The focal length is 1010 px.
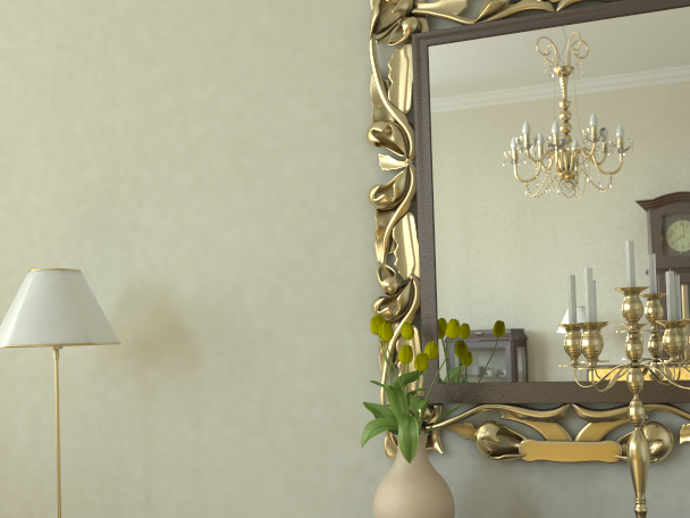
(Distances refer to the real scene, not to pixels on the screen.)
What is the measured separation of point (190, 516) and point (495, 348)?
1.14m

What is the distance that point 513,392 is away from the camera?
2.71 m

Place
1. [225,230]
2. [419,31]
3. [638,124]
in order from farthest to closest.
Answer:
[225,230]
[419,31]
[638,124]

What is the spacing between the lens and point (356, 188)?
2989 millimetres

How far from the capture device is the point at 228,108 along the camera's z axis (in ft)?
10.4

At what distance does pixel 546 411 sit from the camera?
2682 millimetres

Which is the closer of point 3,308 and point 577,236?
point 577,236

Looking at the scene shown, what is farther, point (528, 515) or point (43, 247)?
point (43, 247)

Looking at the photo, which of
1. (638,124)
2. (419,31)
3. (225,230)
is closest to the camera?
(638,124)

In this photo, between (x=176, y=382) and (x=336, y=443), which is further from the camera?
(x=176, y=382)

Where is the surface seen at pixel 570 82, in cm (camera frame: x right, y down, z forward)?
(60, -47, 271)

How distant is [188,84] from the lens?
3.24 metres

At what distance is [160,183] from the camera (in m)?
3.26

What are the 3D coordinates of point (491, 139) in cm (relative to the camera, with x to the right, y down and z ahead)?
(40, -33, 279)

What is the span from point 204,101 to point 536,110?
3.53ft

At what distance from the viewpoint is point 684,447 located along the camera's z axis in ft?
8.48

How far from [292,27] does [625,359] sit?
140cm

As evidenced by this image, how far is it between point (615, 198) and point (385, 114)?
713 millimetres

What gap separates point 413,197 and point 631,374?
0.83 m

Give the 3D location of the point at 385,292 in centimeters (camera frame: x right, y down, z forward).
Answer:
(11, 10, 287)

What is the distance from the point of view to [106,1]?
133 inches

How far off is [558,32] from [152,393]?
1.66 m

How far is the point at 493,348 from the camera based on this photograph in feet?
9.01
